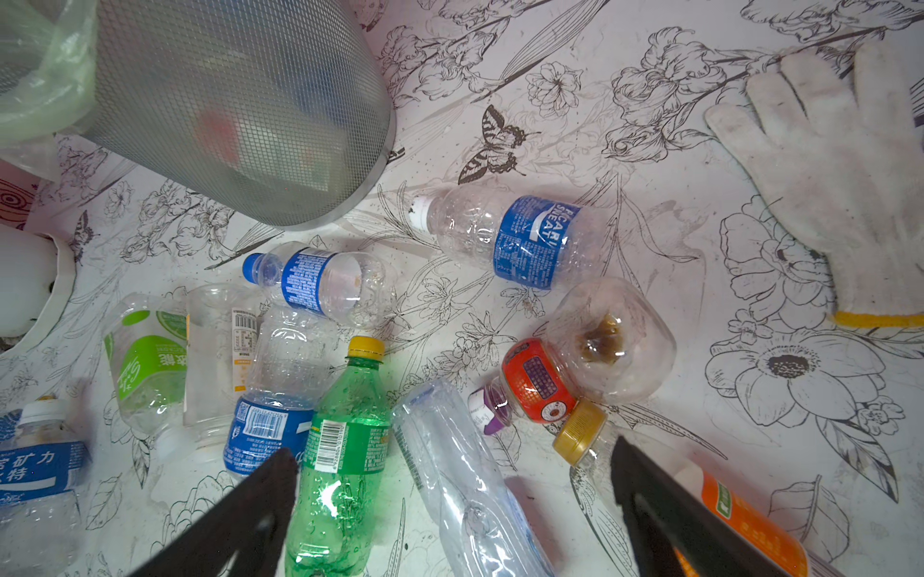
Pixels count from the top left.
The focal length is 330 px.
Someone told to hand over the right one of the white-capped bottle at (537,239) and the green bottle at (328,539), as seen in this photo, gives the white-capped bottle at (537,239). Was that wrong?
no
If I tell a helper to swap the green bottle at (328,539) with the white glove, in which direction would they carry the white glove across the image, right or left?
left
Moving the white glove the greatest distance sideways to touch a side border, which border, right or left, would it touch?
left
If a gradient fades the image to black at its bottom edge, which of the white-capped bottle at (537,239) or the green bottle at (328,539) would be dimmed more?
the green bottle
